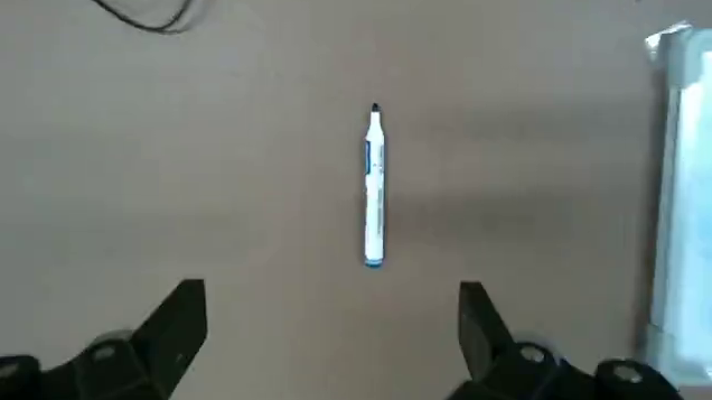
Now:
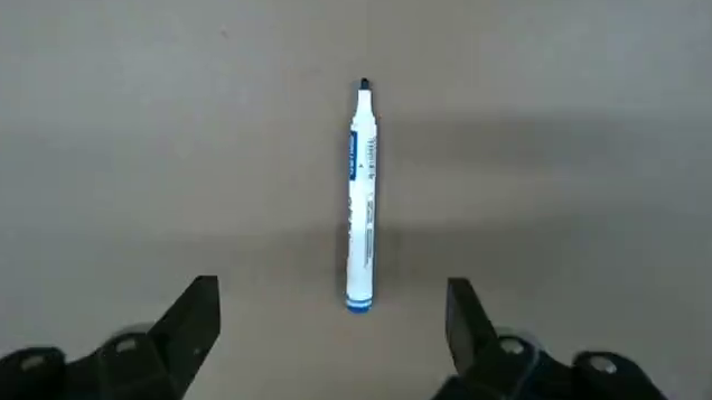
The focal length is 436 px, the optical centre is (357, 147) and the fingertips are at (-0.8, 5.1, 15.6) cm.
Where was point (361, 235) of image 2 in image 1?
[374, 214]
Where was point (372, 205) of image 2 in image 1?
[382, 191]
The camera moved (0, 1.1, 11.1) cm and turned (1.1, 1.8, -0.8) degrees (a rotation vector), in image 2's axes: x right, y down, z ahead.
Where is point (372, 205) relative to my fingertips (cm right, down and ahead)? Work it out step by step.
In image 1: (382, 191)
Lens distortion: small
With the camera's turn undone = (382, 191) rotated by (-1.1, -1.8, 0.8) degrees = (368, 200)
Parallax in y = 200 − 205 = -5 px, too small to triangulate
Depth ≈ 25.8 cm
Right of the camera = (x − centre x) × depth / focal length = (372 − 357) × 25.8 / 436 = 0.9 cm
Down from the camera = (y − centre y) × depth / focal length = (205 − 147) × 25.8 / 436 = 3.4 cm
From the fingertips = (right, down, depth) − fingertips = (0.9, 3.4, 25.8) − (-0.8, 5.1, 15.6) = (1.7, -1.7, 10.2) cm
Between the fingers? no
